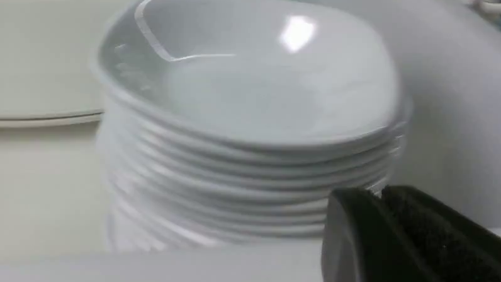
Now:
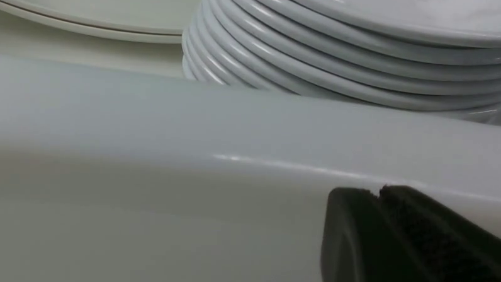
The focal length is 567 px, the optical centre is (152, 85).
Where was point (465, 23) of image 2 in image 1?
[341, 95]
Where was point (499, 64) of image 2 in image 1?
[369, 146]
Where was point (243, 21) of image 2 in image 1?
[139, 147]
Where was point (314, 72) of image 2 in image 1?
[210, 186]
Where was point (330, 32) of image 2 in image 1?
[215, 153]
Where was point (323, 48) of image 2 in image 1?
[213, 167]
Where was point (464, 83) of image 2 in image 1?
[342, 169]
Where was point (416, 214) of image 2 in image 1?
on the gripper
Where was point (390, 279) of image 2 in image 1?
on the gripper
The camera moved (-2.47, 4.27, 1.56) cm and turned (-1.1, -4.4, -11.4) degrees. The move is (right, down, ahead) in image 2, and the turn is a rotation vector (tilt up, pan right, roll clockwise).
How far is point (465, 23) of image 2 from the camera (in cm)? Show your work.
Same point in image 1: (341, 95)
Lens distortion: small
Without the rotation = (341, 95) rotated by (1.1, 4.4, 11.4) degrees = (385, 127)
Disparity in y = 127 - 23 = 104 px
Pixels from centre = 127 - 85 = 42 px
Depth = (focal length × move down - pixels from centre × move ahead) / disparity = (567 × 4.27 - 42 × 1.56) / 104 = (2421.09 - 65.52) / 104 = 2355.57 / 104 = 22.6 cm
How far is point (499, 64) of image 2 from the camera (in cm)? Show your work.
Same point in image 1: (369, 146)
Lens distortion: small
Without the rotation = (369, 146) rotated by (1.1, 4.4, 11.4) degrees = (404, 184)
Disparity in y = 184 - 64 = 120 px
Pixels from centre = 184 - 85 = 99 px
Depth = (focal length × move down - pixels from centre × move ahead) / disparity = (567 × 4.27 - 99 × 1.56) / 120 = (2421.09 - 154.44) / 120 = 2266.65 / 120 = 18.9 cm
